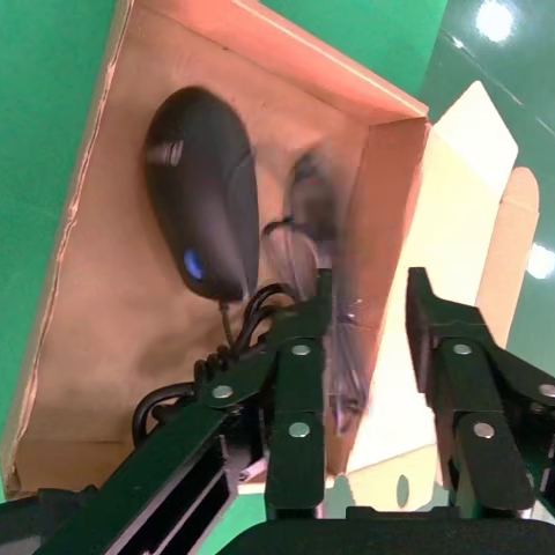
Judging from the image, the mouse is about 4 inches long.
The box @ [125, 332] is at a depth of 10 inches.
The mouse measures 2 inches across.
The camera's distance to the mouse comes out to 9 inches.
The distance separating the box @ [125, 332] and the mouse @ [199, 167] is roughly 4 inches.
